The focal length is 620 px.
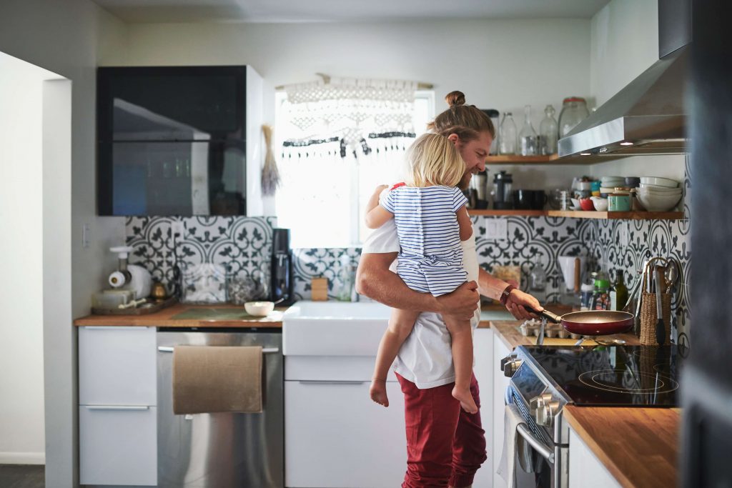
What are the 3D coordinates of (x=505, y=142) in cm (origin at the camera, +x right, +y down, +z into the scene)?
(76, -55, 333)

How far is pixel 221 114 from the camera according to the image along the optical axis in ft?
10.3

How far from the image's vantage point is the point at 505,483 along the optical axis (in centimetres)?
260

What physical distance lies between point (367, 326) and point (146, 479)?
134 cm

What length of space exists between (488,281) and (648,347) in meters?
0.63

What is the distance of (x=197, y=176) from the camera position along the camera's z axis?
3148 millimetres

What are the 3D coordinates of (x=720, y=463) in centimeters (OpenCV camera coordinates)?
(14, 9, 24)

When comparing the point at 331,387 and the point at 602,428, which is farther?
the point at 331,387

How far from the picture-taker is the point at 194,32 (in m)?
3.51

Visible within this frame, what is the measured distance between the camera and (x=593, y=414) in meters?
1.47

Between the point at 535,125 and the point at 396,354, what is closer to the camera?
the point at 396,354

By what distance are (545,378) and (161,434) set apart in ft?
6.55

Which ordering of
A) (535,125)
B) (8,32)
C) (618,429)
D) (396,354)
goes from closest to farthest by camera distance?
1. (618,429)
2. (396,354)
3. (8,32)
4. (535,125)

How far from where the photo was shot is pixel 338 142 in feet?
11.4

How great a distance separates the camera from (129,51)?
11.6ft

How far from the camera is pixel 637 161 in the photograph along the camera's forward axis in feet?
8.97

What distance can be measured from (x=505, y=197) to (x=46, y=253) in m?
2.32

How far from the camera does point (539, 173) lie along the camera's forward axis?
3436mm

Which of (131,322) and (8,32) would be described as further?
(131,322)

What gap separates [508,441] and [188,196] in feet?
6.62

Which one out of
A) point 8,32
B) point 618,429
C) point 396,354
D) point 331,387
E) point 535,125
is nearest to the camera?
point 618,429

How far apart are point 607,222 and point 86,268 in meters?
2.67

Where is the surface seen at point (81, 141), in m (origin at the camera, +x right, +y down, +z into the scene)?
(-1.40, -0.51, 3.04)
